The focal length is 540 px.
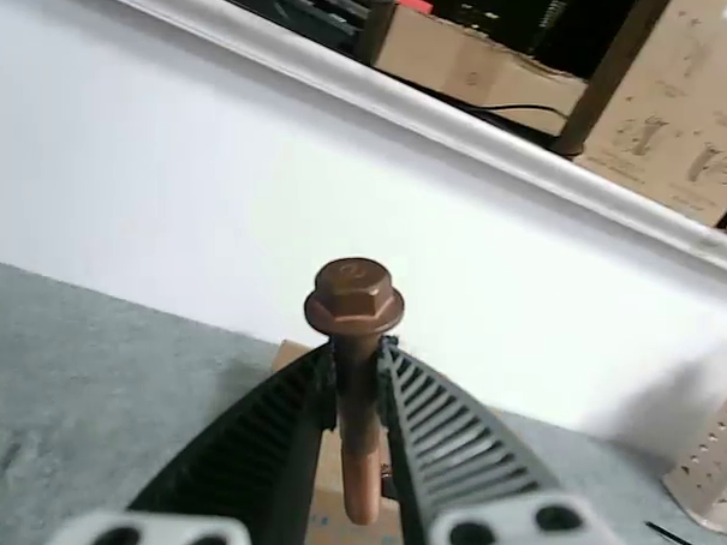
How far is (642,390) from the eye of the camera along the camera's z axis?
61.9 cm

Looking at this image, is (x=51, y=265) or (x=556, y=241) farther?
(x=556, y=241)

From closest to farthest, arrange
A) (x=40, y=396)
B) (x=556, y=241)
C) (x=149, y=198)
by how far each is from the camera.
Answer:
(x=40, y=396) → (x=149, y=198) → (x=556, y=241)

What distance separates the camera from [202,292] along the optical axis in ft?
1.664

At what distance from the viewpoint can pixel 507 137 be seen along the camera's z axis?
1.568 ft

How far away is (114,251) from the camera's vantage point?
0.483 metres

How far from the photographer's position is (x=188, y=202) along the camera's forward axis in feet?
1.562

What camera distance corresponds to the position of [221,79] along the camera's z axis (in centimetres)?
44.6

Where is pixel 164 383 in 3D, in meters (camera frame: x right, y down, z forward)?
(-0.158, 0.088, 0.431)

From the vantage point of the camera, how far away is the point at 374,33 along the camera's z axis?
0.508 meters

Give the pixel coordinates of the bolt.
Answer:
(355,303)

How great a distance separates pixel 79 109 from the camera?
440mm

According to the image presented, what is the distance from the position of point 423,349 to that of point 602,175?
0.251m

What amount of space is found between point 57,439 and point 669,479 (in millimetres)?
641

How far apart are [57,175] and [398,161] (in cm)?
28.7

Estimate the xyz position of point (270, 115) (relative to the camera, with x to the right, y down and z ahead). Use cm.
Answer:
(-7.8, -13.2, 46.1)

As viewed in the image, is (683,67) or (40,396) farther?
(683,67)

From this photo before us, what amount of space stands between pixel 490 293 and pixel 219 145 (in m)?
0.294
